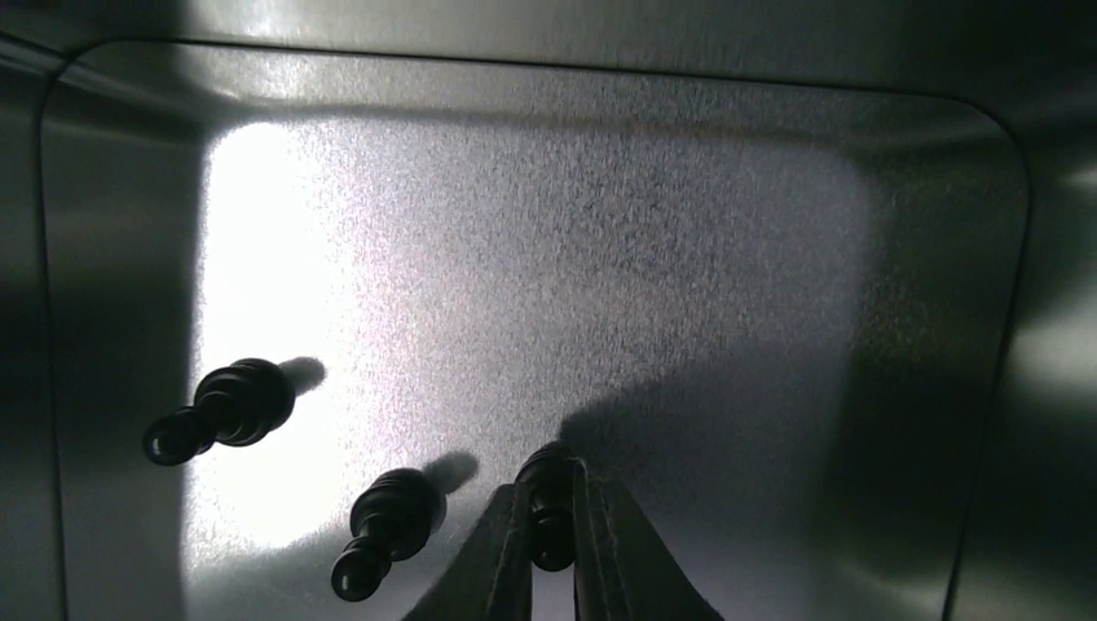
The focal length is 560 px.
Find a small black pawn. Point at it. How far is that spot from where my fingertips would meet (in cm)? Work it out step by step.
Where the fingertips would meet: at (562, 512), depth ≈ 9.5 cm
Small black pawn: at (245, 397), depth ≈ 10.1 cm
Forward = object depth - fingertip depth = 10.1 - 9.5 = 0.6 cm
Right of the fingertips ≈ -5.8 cm
Down from the fingertips ≈ -1.9 cm
Total distance = sqrt(forward^2 + right^2 + down^2) = sqrt(0.6^2 + (-5.8)^2 + (-1.9)^2) = 6.1 cm
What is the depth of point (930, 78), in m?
0.092
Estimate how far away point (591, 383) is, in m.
0.106
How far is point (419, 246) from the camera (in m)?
0.104
